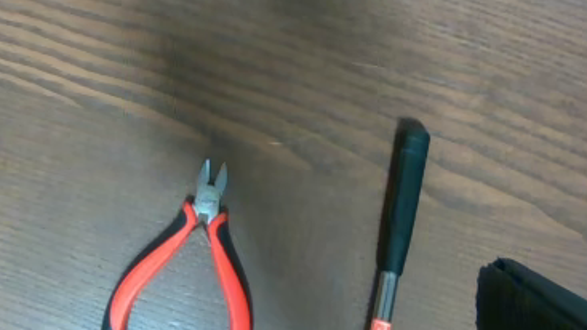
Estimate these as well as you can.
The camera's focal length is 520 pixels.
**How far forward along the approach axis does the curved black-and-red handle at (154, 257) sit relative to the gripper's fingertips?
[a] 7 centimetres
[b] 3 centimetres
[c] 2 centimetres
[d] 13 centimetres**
[d] 13 centimetres

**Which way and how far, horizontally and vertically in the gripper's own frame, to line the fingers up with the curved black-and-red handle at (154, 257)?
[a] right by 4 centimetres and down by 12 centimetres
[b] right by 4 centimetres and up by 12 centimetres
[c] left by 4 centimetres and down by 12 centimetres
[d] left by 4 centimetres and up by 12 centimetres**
[c] left by 4 centimetres and down by 12 centimetres

